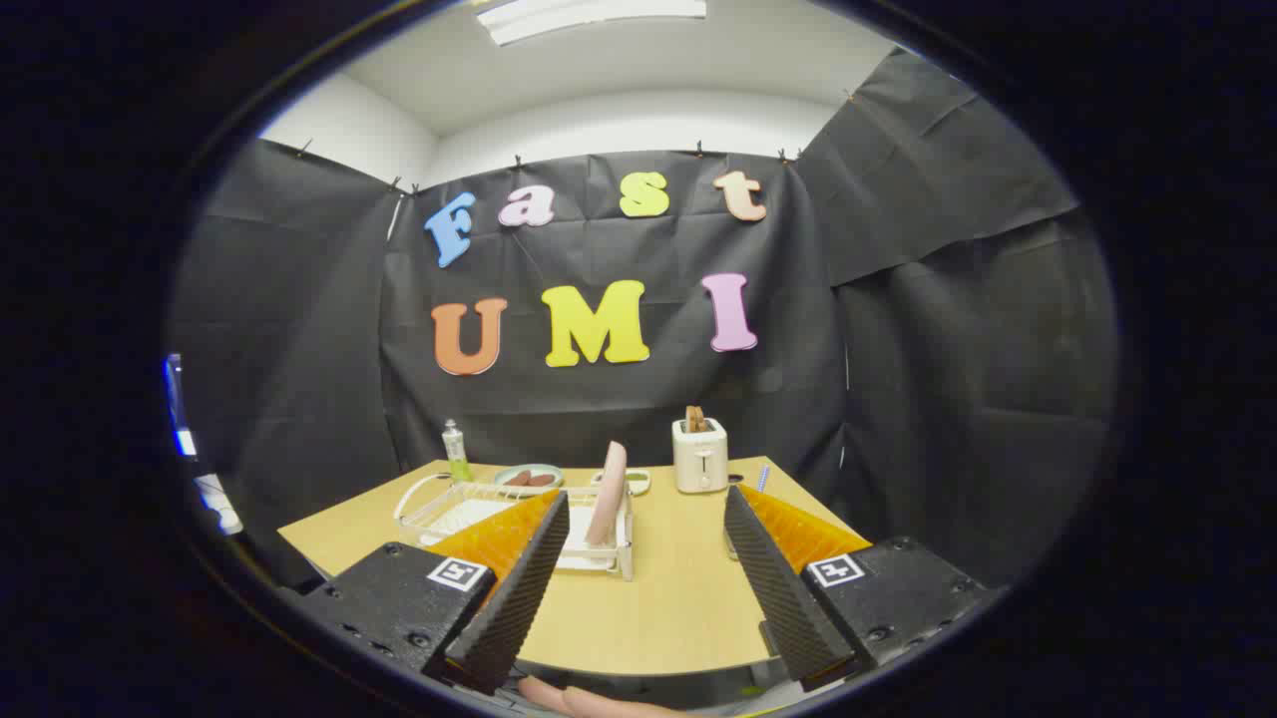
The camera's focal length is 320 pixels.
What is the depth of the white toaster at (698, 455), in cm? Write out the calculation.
Physical size ≈ 12.1 cm
Opposite edges: (673, 457), (727, 454)
Size in pixels = √((727 - 673)² + (457 - 454)²) = 54 px
Depth = focal length · physical size / size in pixels = 320 · 12.1 / 54 = 71.7 cm
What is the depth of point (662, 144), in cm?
105.2
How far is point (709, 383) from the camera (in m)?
1.019
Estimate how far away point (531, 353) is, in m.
1.013
